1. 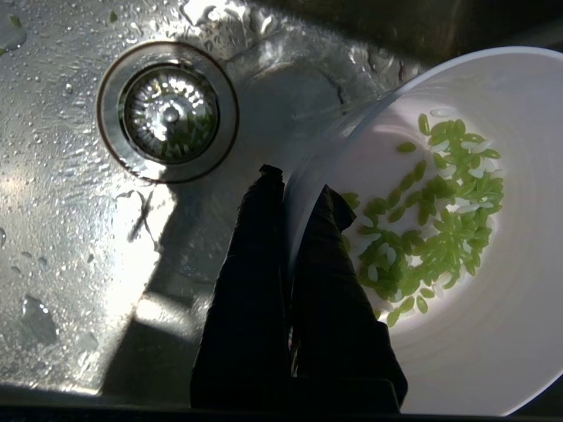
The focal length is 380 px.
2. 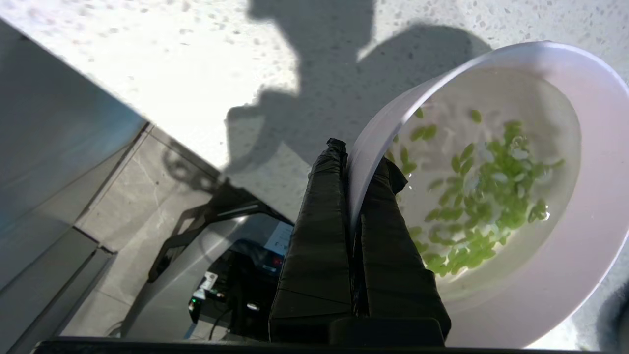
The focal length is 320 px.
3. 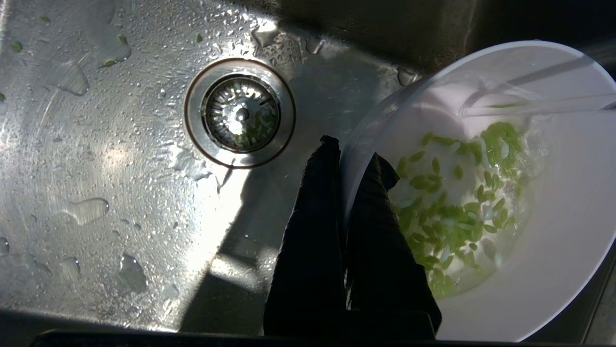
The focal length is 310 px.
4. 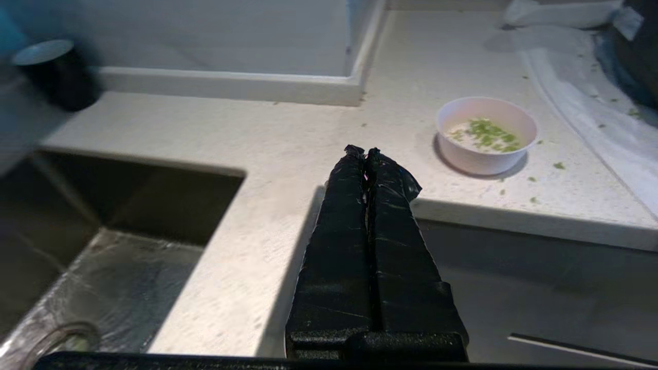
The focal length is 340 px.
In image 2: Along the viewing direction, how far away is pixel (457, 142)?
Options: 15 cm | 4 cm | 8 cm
15 cm
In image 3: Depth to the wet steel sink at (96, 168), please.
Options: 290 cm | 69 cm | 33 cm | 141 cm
33 cm
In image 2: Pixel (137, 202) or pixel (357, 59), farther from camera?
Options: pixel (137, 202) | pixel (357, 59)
pixel (137, 202)
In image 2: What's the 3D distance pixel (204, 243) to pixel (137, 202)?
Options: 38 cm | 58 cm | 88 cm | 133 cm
38 cm
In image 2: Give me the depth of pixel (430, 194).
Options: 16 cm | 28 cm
16 cm
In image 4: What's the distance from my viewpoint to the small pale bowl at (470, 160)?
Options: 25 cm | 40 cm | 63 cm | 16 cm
40 cm
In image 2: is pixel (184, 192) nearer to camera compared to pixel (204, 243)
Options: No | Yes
No
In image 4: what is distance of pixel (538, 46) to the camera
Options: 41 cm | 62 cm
62 cm
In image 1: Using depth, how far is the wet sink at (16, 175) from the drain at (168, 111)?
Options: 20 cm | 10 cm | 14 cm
14 cm
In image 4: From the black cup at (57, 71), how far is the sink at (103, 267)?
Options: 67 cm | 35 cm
35 cm
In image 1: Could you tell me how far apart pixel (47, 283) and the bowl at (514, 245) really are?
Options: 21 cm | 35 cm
35 cm
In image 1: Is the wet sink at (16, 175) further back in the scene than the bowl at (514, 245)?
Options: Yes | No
Yes
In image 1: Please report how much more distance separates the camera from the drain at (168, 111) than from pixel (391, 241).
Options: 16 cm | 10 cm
16 cm
